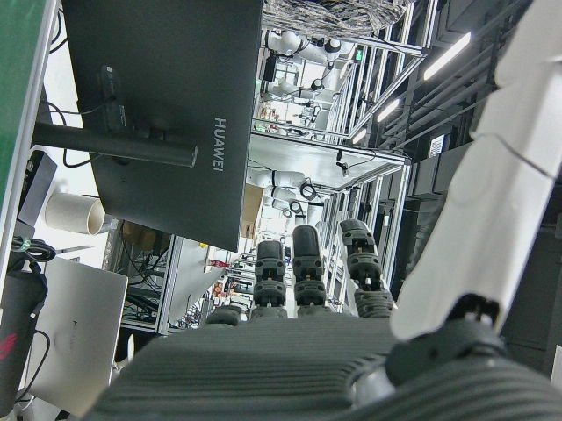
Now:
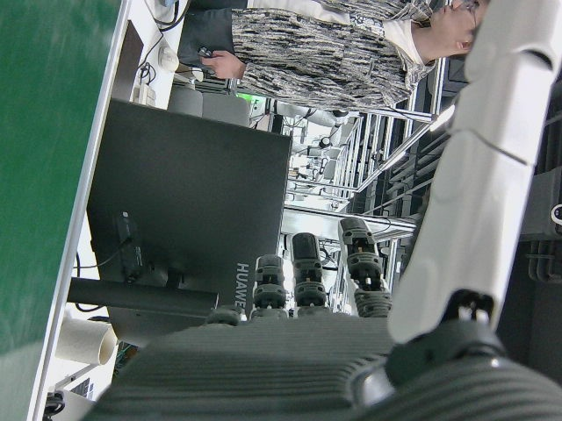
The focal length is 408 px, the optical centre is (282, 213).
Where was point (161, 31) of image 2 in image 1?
out of view
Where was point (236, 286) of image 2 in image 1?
[214, 143]
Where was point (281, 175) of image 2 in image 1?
[256, 18]
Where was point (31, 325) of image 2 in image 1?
[20, 27]
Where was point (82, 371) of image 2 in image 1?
[73, 248]
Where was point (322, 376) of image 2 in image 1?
on the gripper
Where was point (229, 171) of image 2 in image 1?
[207, 14]
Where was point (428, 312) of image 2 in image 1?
on the gripper
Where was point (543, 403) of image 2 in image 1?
on the gripper
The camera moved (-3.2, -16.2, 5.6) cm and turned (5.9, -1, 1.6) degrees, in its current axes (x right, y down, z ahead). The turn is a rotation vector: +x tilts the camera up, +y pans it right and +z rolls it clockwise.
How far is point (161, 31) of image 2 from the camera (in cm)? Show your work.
Match in image 1: out of view, so can't triangulate
Depth by eye ≈ 105.6 cm
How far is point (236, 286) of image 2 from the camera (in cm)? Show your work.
Match in image 1: (214, 143)
Lens distortion: small
With the camera's turn undone = (214, 143) rotated by (-5.9, 1, -1.6) degrees = (221, 188)
Parallax in y = 188 - 286 = -98 px
Pixels from centre = 188 - 213 = -25 px
Depth = (focal length · move down - pixels from centre · move ahead) / parallax = (408 · (-16.2) - (-25) · 5.6) / (-98) = (-6609.6 - (-140)) / (-98) = -6469.6 / (-98) = 66.0 cm
